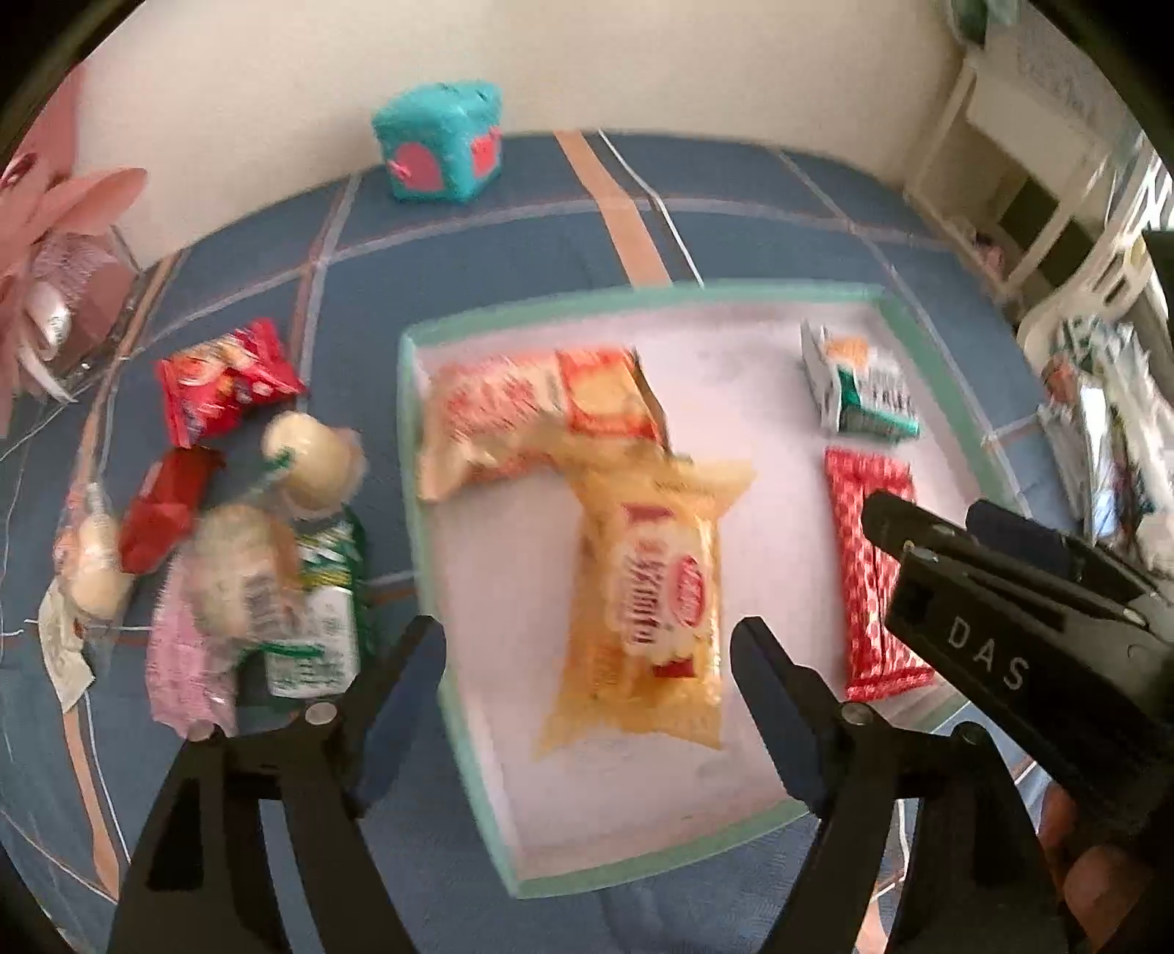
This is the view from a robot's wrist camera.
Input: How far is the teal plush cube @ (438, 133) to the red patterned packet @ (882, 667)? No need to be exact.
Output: 39 cm
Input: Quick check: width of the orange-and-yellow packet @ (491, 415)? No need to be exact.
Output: 4 cm
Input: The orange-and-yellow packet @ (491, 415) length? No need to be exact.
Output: 9 cm
